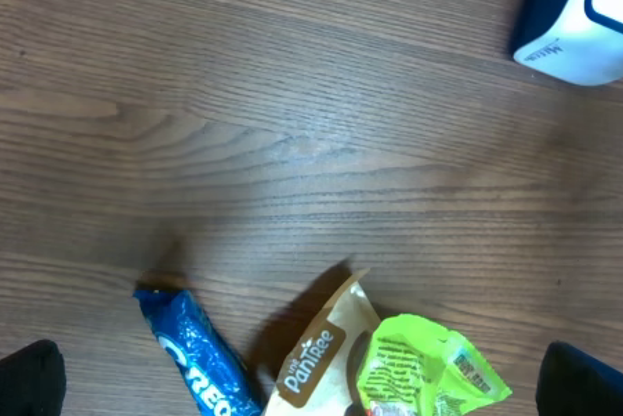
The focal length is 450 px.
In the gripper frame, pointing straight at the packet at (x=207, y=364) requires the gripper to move down.
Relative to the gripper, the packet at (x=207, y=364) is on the left.
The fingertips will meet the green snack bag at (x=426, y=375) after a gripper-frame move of 0.092m right, 0.168m down and 0.157m forward.
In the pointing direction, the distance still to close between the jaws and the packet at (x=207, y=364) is 0.173m.
